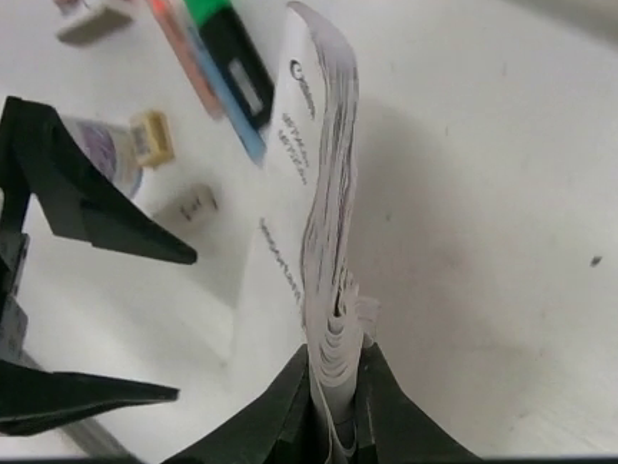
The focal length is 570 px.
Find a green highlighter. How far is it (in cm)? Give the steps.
Pixel: (223, 22)
Edges: (212, 55), (248, 36)
Size in the image = √((248 - 212)² + (55 - 36)²) = 41 px
Real size ≈ 2.6 cm
Depth = focal length · real size / size in the image = 570 · 2.6 / 41 = 36.1 cm
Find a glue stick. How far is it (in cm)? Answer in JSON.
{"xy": [116, 151], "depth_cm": 38.0}
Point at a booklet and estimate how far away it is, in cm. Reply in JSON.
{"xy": [324, 151], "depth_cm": 13.4}
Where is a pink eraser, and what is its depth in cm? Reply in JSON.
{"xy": [95, 0], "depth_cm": 36.7}
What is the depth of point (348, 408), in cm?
10.3
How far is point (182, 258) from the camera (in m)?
0.323
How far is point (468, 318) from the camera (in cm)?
30.1
